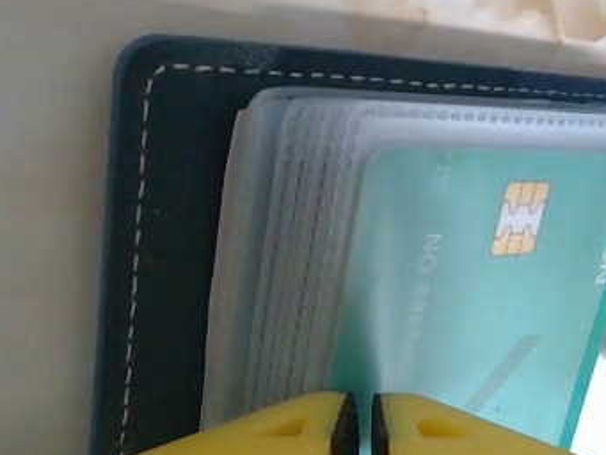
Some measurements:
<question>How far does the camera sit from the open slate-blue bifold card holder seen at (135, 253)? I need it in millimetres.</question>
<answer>Roughly 82 millimetres from the viewpoint.</answer>
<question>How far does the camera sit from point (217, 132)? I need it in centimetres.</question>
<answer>That's 8.0 centimetres.</answer>
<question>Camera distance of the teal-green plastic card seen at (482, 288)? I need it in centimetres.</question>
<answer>The teal-green plastic card seen at (482, 288) sits about 9.8 centimetres away.</answer>
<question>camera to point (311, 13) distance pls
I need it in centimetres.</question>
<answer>Maybe 8.7 centimetres.</answer>
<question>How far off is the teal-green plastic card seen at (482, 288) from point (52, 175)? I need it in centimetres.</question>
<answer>Estimated: 5.8 centimetres.</answer>
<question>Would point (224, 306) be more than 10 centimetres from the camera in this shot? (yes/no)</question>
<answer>no</answer>
